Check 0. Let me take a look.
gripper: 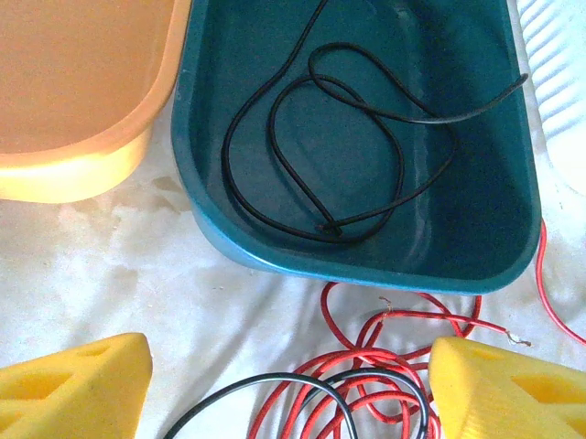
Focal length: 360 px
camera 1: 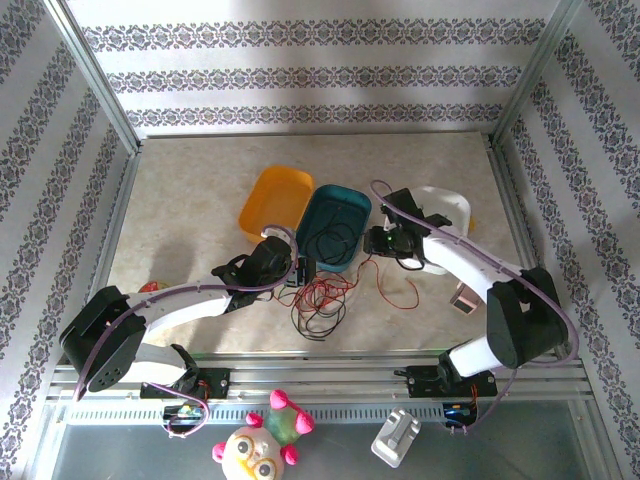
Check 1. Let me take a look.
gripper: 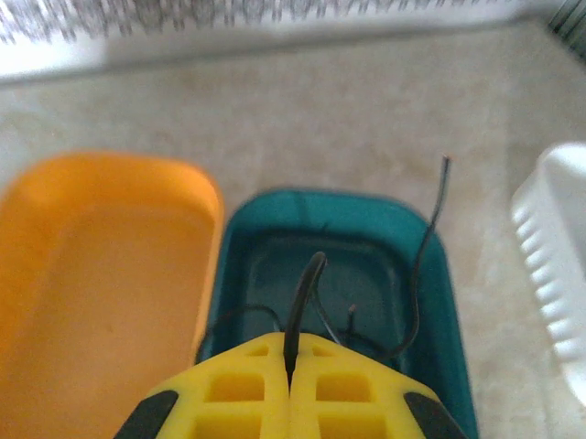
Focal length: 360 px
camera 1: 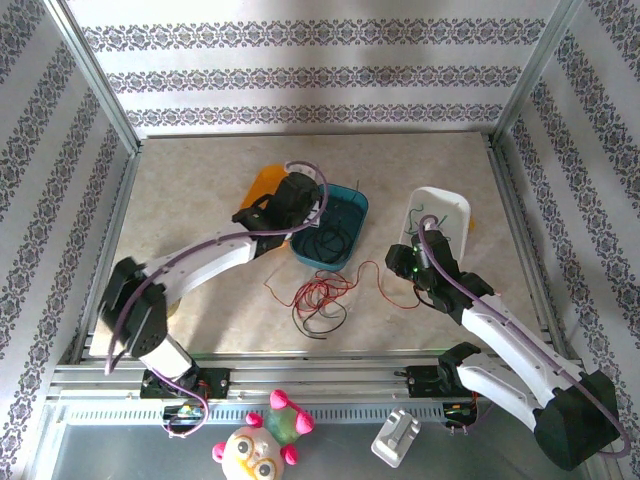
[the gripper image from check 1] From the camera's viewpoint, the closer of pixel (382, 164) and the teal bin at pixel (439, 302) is the teal bin at pixel (439, 302).
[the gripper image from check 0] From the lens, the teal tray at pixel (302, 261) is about 11.9 cm away.
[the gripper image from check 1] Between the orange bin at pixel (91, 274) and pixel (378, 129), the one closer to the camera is the orange bin at pixel (91, 274).
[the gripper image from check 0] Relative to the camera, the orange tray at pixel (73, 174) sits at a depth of 12.0 cm.
